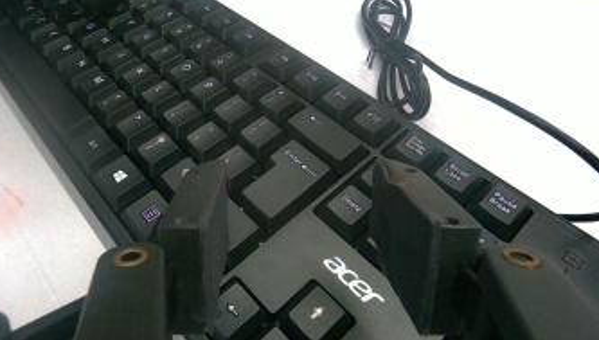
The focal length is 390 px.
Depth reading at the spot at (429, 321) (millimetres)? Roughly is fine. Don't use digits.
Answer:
seventy-eight millimetres
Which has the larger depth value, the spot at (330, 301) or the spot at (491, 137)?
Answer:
the spot at (491, 137)
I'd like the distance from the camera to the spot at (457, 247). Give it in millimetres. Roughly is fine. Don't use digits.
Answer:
seventy-four millimetres
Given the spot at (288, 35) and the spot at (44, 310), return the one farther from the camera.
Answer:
the spot at (288, 35)
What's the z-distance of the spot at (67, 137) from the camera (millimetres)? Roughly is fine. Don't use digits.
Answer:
one hundred sixty-five millimetres
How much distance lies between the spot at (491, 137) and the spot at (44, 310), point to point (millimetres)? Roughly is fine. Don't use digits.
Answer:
two hundred twelve millimetres
